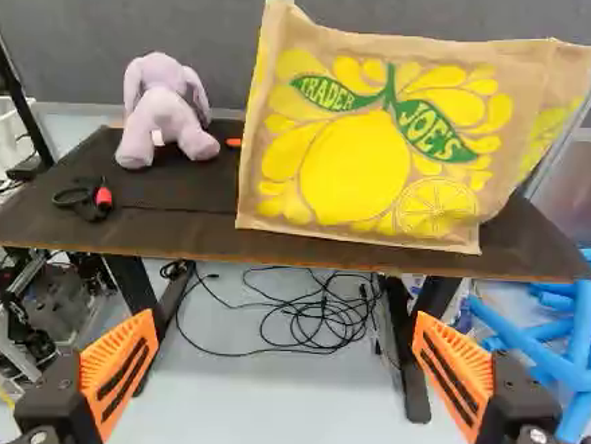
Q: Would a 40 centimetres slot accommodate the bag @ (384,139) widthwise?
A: yes
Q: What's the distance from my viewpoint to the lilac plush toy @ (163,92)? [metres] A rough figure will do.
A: I'd say 0.74 metres.
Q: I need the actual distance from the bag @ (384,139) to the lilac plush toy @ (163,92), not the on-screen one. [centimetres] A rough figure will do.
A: 54 centimetres
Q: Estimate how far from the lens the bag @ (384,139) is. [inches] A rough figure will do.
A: About 20 inches from the camera.
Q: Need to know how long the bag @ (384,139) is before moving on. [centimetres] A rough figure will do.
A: Best guess, 44 centimetres.
